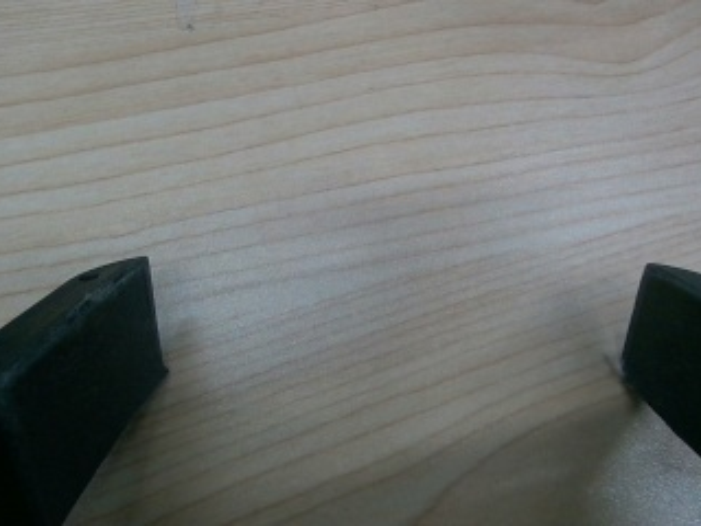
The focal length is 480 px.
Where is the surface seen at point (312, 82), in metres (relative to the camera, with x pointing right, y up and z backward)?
(-0.011, 0.050, -0.130)

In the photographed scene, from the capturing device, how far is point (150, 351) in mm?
82

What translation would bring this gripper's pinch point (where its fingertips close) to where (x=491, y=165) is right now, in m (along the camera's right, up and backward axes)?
(0.027, 0.032, -0.006)

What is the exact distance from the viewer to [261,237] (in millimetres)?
111

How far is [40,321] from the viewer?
0.065 m

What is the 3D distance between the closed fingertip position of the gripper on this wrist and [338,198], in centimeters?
2.6

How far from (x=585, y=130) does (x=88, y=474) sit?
0.132 m

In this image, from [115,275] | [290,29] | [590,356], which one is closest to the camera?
[115,275]

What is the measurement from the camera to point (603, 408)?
9.5cm

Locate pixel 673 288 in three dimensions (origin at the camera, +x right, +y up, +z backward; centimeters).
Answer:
(4.8, -0.4, -7.1)

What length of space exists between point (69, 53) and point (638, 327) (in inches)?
6.14

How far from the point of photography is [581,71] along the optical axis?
133 mm

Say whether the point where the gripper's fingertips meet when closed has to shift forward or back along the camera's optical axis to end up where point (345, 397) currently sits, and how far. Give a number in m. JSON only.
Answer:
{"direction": "back", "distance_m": 0.018}

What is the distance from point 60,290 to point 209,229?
41 mm

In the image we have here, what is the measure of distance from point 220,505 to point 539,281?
80 mm

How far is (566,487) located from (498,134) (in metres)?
0.083

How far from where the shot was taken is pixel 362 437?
0.304ft

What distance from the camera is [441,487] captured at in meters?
0.089

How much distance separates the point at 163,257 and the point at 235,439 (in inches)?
1.74

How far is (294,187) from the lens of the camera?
4.58 inches

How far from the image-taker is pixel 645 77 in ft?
0.434

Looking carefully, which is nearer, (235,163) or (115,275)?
(115,275)

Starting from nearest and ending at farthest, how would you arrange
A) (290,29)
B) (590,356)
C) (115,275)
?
1. (115,275)
2. (590,356)
3. (290,29)

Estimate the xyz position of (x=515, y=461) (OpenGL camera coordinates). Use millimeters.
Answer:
(32, -38, -91)

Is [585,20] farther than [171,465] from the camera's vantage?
Yes

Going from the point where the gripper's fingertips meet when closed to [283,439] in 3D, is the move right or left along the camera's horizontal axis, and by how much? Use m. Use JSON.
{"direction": "left", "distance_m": 0.022}

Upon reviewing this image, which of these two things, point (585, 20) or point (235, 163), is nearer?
point (235, 163)
